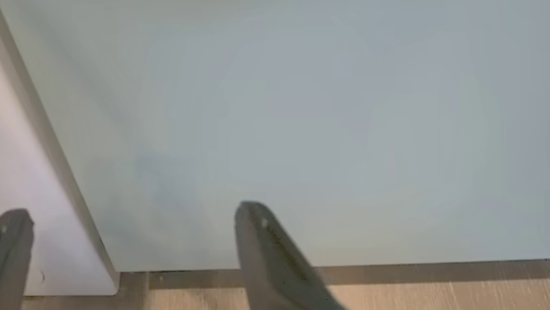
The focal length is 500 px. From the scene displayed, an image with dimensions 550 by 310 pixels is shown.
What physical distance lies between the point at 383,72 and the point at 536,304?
34.5cm

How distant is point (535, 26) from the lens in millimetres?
241

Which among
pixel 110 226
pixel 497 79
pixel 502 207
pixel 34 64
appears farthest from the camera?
pixel 502 207

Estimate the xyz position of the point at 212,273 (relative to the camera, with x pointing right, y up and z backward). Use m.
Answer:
(-0.059, -0.116, -0.479)

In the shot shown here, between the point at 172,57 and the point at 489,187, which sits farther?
the point at 489,187

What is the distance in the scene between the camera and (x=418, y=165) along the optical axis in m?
0.312

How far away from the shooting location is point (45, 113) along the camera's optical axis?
9.98 inches

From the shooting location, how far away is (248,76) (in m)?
0.238

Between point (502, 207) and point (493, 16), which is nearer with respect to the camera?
point (493, 16)

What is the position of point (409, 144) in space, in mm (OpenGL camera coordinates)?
(71, 5, -297)

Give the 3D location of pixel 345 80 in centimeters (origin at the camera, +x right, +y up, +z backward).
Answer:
(3.2, 3.5, -25.0)

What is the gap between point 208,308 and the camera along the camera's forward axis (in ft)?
1.516

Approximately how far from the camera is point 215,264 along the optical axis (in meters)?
0.389

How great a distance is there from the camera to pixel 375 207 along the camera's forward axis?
346 mm

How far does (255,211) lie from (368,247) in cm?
30.7

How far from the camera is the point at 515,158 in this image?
1.046 feet

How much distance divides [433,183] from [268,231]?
10.01 inches

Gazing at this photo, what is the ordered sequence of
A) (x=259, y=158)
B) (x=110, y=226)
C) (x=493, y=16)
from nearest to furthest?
(x=493, y=16) → (x=259, y=158) → (x=110, y=226)

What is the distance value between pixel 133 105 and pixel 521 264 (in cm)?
41.9

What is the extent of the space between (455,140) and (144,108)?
169mm

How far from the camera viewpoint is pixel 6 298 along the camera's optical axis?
2.99 inches

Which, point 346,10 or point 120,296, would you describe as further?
point 120,296

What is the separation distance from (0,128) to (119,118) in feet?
0.223
